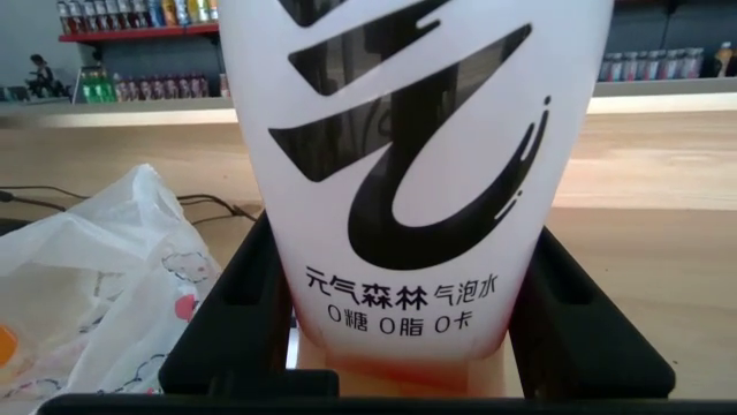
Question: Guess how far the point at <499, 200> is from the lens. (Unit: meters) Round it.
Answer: Approximately 0.07 m.

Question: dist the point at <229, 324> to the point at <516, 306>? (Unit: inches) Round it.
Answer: Approximately 3 in.

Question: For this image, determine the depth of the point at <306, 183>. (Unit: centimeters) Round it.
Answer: Approximately 7 cm.

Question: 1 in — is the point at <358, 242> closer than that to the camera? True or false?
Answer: False.

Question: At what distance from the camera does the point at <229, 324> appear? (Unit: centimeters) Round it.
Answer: Approximately 7 cm.

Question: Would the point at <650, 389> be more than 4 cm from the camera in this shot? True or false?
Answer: True.

